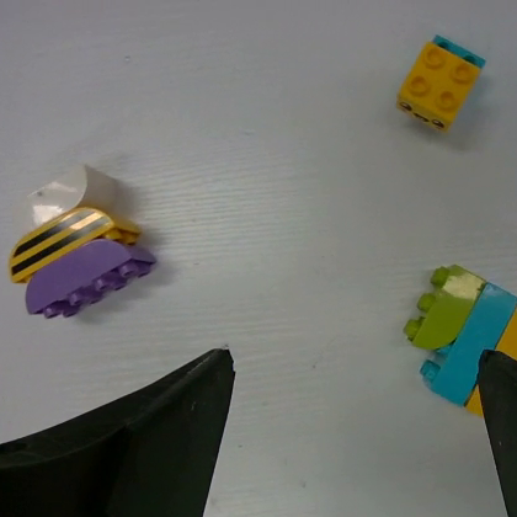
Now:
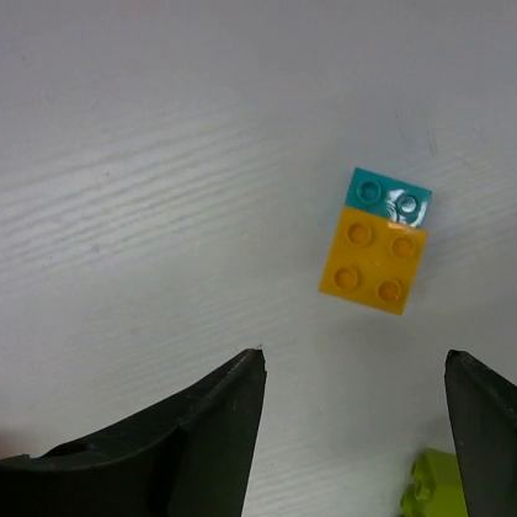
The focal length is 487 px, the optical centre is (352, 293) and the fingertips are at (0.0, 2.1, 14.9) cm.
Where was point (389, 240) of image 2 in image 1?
[453, 66]
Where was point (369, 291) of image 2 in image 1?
[432, 99]
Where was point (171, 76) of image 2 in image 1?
out of view
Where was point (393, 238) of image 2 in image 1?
[456, 65]
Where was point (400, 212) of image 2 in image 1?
[463, 57]
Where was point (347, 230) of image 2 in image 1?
[427, 53]
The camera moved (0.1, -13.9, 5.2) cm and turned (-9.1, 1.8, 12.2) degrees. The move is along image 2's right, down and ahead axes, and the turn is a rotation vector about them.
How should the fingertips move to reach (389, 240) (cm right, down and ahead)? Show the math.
In image 1: (453, 66)
Lens distortion: small
Corrected for the turn = (453, 66) rotated by (9.1, -1.8, -12.2) degrees = (383, -52)
Shift in y = -52 − 240 = -292 px
Pixels from centre = -52 − 293 = -345 px
Depth = (focal length × move down − pixels from centre × move ahead) / shift = (487 × (-13.9) − (-345) × 5.2) / (-292) = (-6769.3 − (-1794)) / (-292) = -4975.3 / (-292) = 17.0 cm
Right of the camera = (x − centre x) × depth / focal length = (389 − 352) × 17.0 / 487 = 1.3 cm
Down from the camera = (y − centre y) × depth / focal length = (240 − 293) × 17.0 / 487 = -1.9 cm
From the fingertips = (right, down, depth) − fingertips = (1.3, -1.9, 17.0) − (0.0, 2.1, 14.9) = (1.3, -4.0, 2.1) cm
Is that point where the fingertips would close? no
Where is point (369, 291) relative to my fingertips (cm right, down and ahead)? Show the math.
In image 1: (432, 99)
Lens distortion: small
Corrected for the turn = (432, 99) rotated by (9.1, -1.8, -12.2) degrees = (368, -9)
Shift in y = -9 − 291 = -300 px
Pixels from centre = -9 − 293 = -302 px
Depth = (focal length × move down − pixels from centre × move ahead) / shift = (487 × (-13.9) − (-302) × 5.2) / (-300) = (-6769.3 − (-1570.4)) / (-300) = -5198.9 / (-300) = 17.3 cm
Right of the camera = (x − centre x) × depth / focal length = (369 − 352) × 17.3 / 487 = 0.6 cm
Down from the camera = (y − centre y) × depth / focal length = (291 − 293) × 17.3 / 487 = -0.1 cm
From the fingertips = (right, down, depth) − fingertips = (0.6, -0.1, 17.3) − (0.0, 2.1, 14.9) = (0.6, -2.2, 2.4) cm
Is that point where the fingertips would close? no
